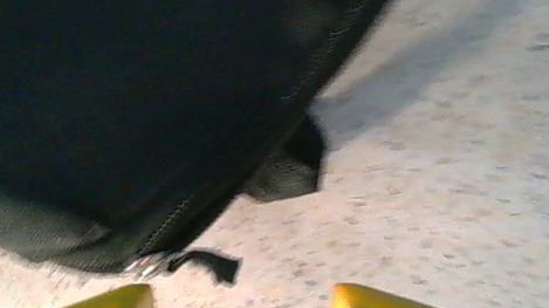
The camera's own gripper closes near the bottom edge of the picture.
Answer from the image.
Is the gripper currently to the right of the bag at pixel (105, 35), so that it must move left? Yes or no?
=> Yes
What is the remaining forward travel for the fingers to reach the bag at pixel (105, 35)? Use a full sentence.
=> For the fingertips to be even with the bag at pixel (105, 35), the arm must advance 5.8 cm.
